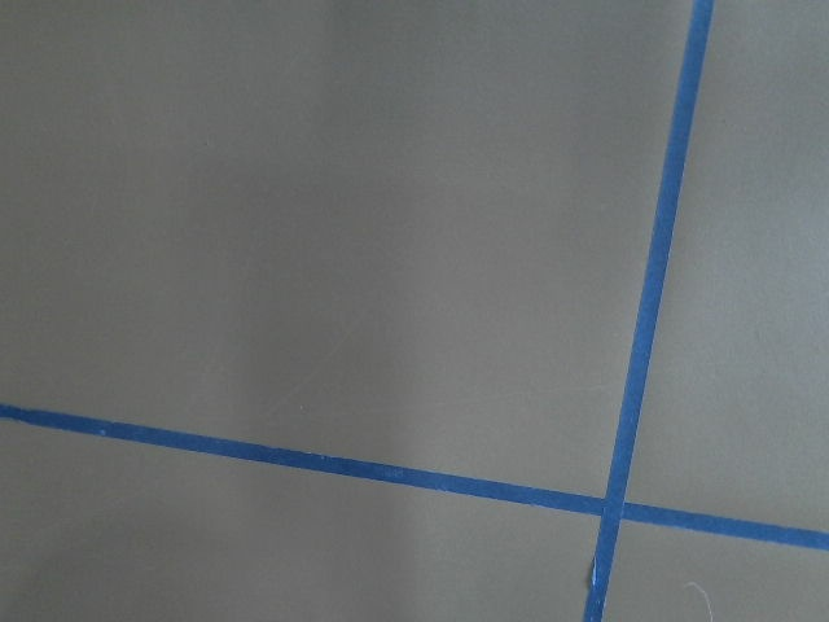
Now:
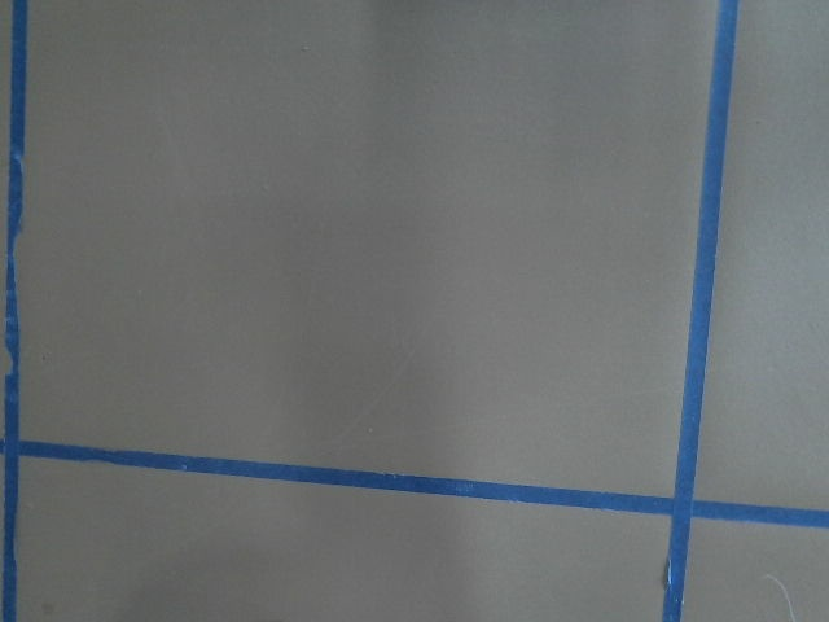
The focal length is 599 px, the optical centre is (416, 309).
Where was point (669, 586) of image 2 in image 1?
[592, 587]
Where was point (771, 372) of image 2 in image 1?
[713, 378]
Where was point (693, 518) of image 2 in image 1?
[622, 521]
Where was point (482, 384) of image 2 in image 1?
[420, 368]
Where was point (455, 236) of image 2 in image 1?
[404, 212]
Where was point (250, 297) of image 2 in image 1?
[184, 258]
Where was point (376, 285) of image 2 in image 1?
[317, 257]
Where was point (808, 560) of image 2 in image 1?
[733, 570]
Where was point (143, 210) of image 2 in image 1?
[75, 156]
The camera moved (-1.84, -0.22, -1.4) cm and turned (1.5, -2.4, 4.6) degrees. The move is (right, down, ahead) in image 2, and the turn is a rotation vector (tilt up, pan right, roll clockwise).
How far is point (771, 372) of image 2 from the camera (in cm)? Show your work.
Same point in image 1: (713, 378)
Lens distortion: small
Without the rotation = (713, 378) rotated by (-1.5, 2.4, -4.6) degrees = (751, 370)
Disparity in x = 751 - 771 = -20 px
Pixels from centre = 751 - 416 = 335 px
Depth = (focal length * move right - pixels from centre * move ahead) / disparity = (599 * (-1.84) - 335 * (-1.4)) / (-20) = (-1102.16 - (-469)) / (-20) = -633.16 / (-20) = 31.7 cm
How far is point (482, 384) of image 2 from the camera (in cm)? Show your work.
Same point in image 1: (420, 368)
Lens distortion: small
Without the rotation = (420, 368) rotated by (-1.5, 2.4, -4.6) degrees = (451, 382)
Disparity in x = 451 - 482 = -31 px
Pixels from centre = 451 - 416 = 35 px
Depth = (focal length * move right - pixels from centre * move ahead) / disparity = (599 * (-1.84) - 35 * (-1.4)) / (-31) = (-1102.16 - (-49)) / (-31) = -1053.16 / (-31) = 34.0 cm
